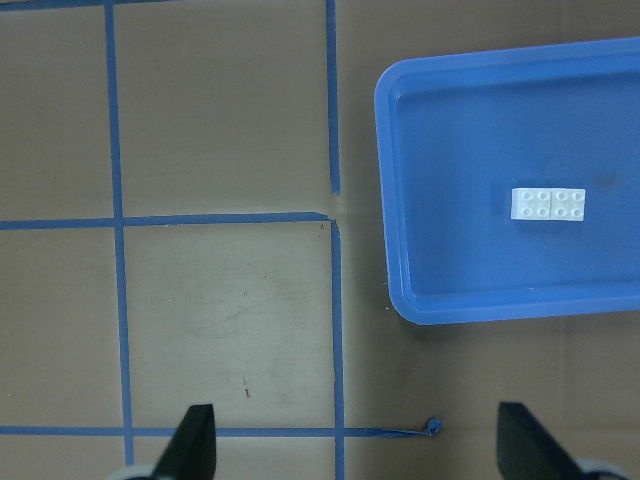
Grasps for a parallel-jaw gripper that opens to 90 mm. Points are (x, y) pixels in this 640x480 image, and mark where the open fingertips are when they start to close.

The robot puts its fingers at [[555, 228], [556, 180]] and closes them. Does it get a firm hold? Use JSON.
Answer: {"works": true}

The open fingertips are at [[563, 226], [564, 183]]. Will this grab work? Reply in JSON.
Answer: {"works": true}

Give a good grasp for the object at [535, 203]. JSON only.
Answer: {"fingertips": [[542, 229], [544, 178]]}

